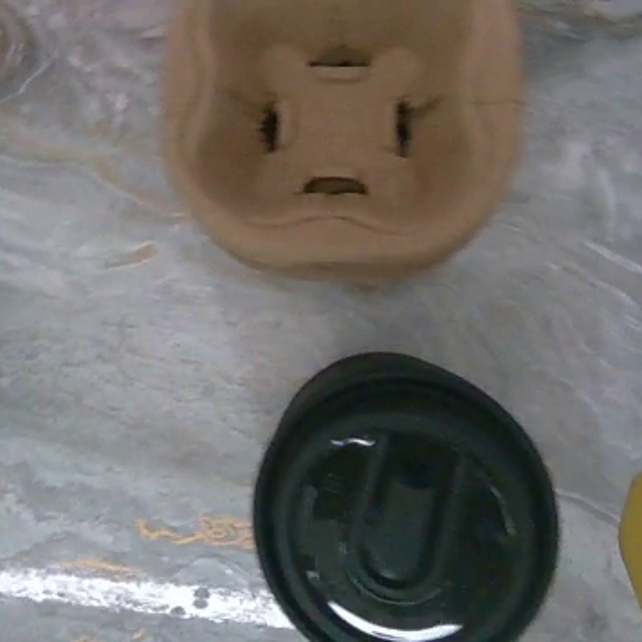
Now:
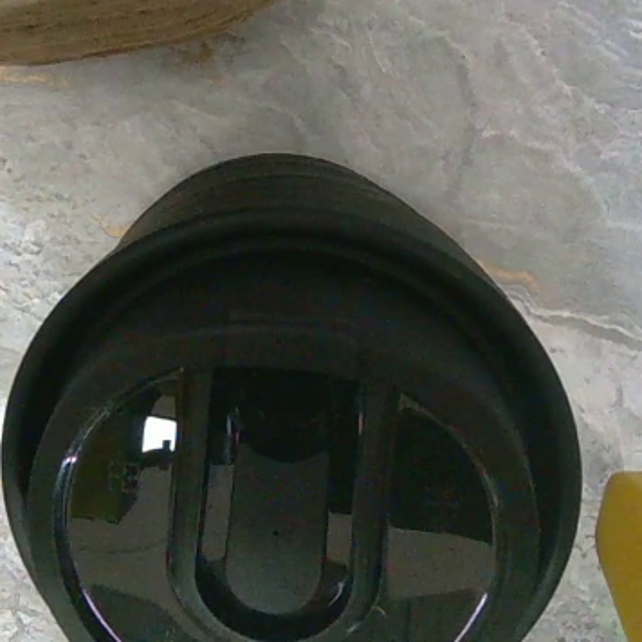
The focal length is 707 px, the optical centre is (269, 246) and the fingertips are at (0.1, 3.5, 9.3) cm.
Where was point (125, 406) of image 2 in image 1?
[344, 446]
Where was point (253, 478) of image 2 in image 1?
[395, 495]
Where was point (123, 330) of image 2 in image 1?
[350, 412]
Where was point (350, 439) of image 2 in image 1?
[447, 483]
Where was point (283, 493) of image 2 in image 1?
[409, 505]
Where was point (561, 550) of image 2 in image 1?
[545, 580]
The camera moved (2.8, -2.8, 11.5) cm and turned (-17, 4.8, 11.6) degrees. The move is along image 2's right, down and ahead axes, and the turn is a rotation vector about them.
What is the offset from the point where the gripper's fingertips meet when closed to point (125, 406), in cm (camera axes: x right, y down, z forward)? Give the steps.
Same point in image 1: (344, 446)
Lens distortion: small
Without the rotation = (344, 446) rotated by (17, -4.8, -11.6) degrees = (299, 219)
Parallax in y = 219 − 406 = -187 px
Pixels from centre = 219 − 246 = -27 px
Depth = (focal length × move down − pixels from centre × move ahead) ÷ parallax = (707 × (-2.8) − (-27) × 11.5) ÷ (-187) = (-1979.6 − (-310.5)) ÷ (-187) = -1669.1 ÷ (-187) = 8.9 cm
Right of the camera = (x − centre x) × depth ÷ focal length = (125 − 269) × 8.9 ÷ 707 = -1.8 cm
Down from the camera = (y − centre y) × depth ÷ focal length = (406 − 246) × 8.9 ÷ 707 = 2.0 cm
From the fingertips = (right, down, depth) − fingertips = (-1.8, 2.0, 8.9) − (0.1, 3.5, 9.3) = (-1.9, -1.5, -0.4) cm
Is that point where the fingertips would close? maybe
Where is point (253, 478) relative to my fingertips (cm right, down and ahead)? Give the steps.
Same point in image 1: (395, 495)
Lens distortion: small
Without the rotation = (395, 495) rotated by (17, -4.8, -11.6) degrees = (354, 253)
Parallax in y = 253 − 478 = -225 px
Pixels from centre = 253 − 246 = 7 px
Depth = (focal length × move down − pixels from centre × move ahead) ÷ parallax = (707 × (-2.8) − 7 × 11.5) ÷ (-225) = (-1979.6 − 80.5) ÷ (-225) = -2060.1 ÷ (-225) = 9.2 cm
Right of the camera = (x − centre x) × depth ÷ focal length = (253 − 269) × 9.2 ÷ 707 = -0.2 cm
Down from the camera = (y − centre y) × depth ÷ focal length = (478 − 246) × 9.2 ÷ 707 = 3.0 cm
From the fingertips = (right, down, depth) − fingertips = (-0.2, 3.0, 9.2) − (0.1, 3.5, 9.3) = (-0.3, -0.5, -0.1) cm
Is that point where the fingertips would close? yes
